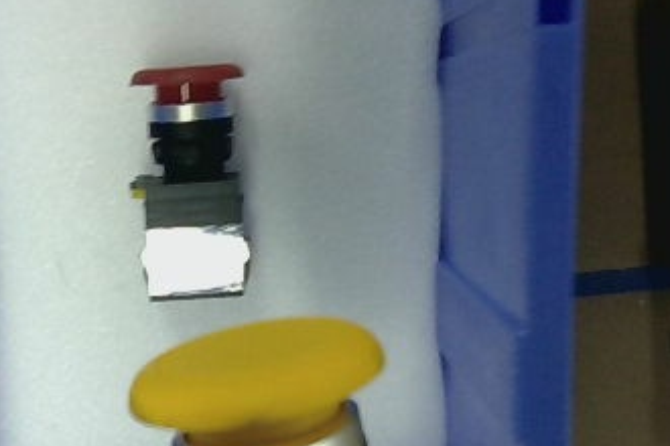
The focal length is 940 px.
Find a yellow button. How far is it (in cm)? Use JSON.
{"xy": [258, 386], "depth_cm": 15.0}
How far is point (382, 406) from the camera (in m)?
0.35
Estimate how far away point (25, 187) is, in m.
0.34
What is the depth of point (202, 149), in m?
0.32
